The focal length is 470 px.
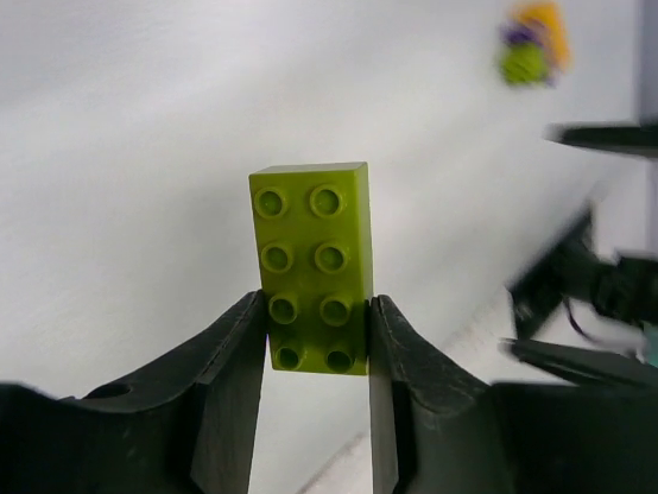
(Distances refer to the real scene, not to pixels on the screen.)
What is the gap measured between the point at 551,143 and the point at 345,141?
1.003ft

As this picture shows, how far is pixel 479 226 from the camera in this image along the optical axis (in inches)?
18.65

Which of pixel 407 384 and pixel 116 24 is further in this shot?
pixel 116 24

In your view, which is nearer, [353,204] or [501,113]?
[353,204]

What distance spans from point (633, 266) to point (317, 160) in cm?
36.8

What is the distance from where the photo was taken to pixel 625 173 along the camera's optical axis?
67.5cm

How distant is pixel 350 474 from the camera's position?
438 mm

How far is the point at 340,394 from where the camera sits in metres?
0.40

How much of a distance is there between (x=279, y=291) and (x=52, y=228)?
16.1 centimetres

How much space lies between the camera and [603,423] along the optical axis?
3.2 centimetres

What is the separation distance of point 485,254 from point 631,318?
0.16 metres

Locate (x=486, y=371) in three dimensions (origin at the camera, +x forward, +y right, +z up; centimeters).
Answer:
(55.2, 18.9, -14.9)

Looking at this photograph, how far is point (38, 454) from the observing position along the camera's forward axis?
1.56 inches

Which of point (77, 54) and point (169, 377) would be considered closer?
point (169, 377)

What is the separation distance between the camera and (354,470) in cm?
43.9

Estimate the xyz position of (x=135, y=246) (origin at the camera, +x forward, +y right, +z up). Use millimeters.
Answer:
(265, -110, 0)

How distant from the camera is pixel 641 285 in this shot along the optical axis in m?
0.46
